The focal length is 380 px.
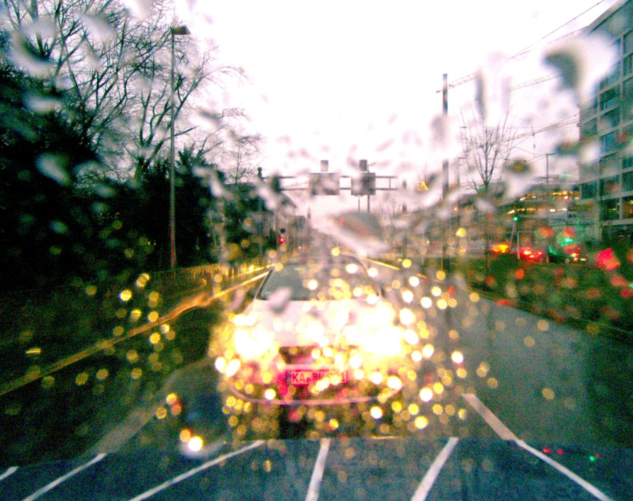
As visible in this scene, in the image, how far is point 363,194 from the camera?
2896 cm

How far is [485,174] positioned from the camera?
43.8 ft

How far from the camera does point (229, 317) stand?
9206mm

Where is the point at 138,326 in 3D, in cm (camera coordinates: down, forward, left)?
(158, 797, 371)

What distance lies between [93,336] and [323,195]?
23.1 m

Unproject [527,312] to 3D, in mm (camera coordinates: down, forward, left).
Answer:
(1383, 8223, -4717)

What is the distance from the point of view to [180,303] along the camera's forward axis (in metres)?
11.3

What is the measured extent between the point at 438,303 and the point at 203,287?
829cm

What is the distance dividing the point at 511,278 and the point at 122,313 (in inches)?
574

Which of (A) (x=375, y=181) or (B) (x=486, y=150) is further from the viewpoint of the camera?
(A) (x=375, y=181)

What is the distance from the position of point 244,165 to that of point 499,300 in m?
25.9

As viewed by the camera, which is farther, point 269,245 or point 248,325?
point 269,245

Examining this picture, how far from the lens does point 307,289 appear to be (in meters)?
6.49

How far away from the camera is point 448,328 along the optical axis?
7302 millimetres

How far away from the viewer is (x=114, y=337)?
701 cm

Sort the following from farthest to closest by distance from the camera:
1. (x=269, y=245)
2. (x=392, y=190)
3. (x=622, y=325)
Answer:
1. (x=269, y=245)
2. (x=392, y=190)
3. (x=622, y=325)

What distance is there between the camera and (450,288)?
44.0 feet

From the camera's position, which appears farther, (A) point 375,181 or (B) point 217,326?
(A) point 375,181

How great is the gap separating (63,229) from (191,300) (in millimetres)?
4138

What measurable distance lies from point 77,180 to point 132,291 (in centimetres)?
385

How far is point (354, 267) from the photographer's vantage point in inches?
213

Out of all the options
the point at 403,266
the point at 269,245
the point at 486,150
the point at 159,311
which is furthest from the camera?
the point at 269,245

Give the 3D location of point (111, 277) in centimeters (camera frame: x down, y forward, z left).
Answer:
(87, 1240, 661)
